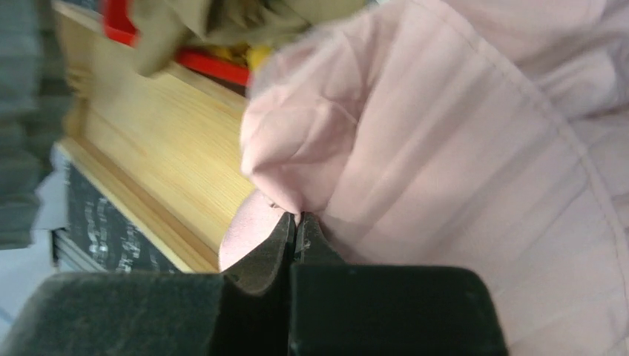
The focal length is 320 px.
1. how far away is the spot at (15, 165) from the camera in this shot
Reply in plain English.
Along the camera's viewing axis, the spot at (15, 165) is 43.5 centimetres out.
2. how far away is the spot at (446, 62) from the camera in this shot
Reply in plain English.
Along the camera's viewing axis, the spot at (446, 62) is 12.1 centimetres out.
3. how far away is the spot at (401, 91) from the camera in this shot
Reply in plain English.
Along the camera's viewing axis, the spot at (401, 91) is 12.4 centimetres out.
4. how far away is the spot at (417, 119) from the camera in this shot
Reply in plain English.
Along the camera's viewing axis, the spot at (417, 119) is 12.3 centimetres out.
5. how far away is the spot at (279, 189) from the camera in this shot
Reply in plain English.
Along the camera's viewing axis, the spot at (279, 189) is 13.2 centimetres out.
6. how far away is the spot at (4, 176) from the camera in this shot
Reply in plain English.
Along the camera's viewing axis, the spot at (4, 176) is 43.0 centimetres out.
